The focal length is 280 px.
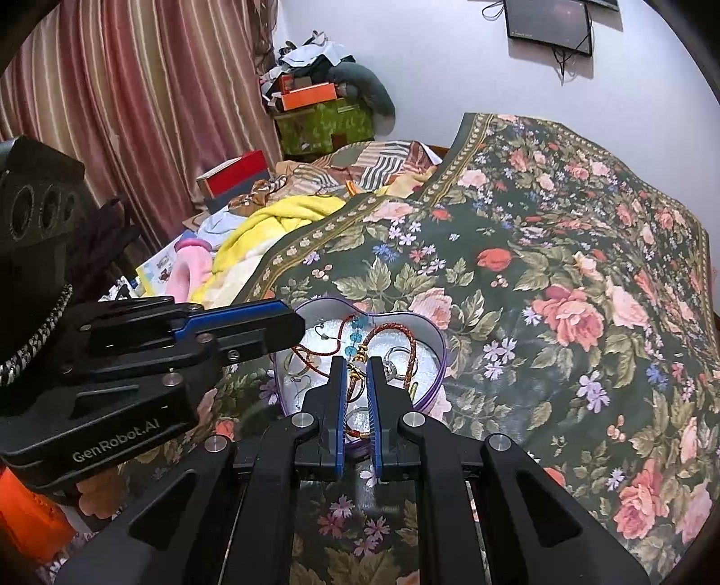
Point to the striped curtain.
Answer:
(135, 90)

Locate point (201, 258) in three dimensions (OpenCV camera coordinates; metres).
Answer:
(-0.315, -0.081, 0.523)

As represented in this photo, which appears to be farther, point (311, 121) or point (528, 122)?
point (311, 121)

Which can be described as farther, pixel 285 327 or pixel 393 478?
pixel 285 327

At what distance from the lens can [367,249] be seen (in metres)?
0.252

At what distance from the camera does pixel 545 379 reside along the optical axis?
13.6 cm

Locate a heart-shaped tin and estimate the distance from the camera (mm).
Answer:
[434,333], 152 mm

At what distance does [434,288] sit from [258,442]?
17.1cm

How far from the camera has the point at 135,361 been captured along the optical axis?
7.2cm

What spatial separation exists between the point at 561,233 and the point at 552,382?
0.199 m

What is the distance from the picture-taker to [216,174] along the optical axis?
0.913m

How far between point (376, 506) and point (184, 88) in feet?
6.171

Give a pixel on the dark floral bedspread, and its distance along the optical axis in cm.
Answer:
(562, 279), 17.2 cm

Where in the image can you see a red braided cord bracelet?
[395, 330]

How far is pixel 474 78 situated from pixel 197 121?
1.528 meters

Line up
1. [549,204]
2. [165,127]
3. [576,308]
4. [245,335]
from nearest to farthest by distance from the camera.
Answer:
[245,335], [576,308], [549,204], [165,127]

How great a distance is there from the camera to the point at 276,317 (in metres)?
0.120

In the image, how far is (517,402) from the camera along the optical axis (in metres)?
0.139

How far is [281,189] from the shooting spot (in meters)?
0.787

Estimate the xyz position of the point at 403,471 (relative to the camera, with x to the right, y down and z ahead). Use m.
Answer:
(0.015, 0.048, 0.065)

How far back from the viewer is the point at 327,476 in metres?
0.066
